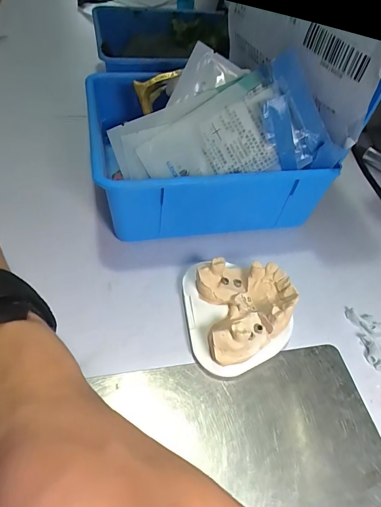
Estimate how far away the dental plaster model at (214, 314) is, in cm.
21.7
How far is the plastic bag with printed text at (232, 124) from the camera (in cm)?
24.2
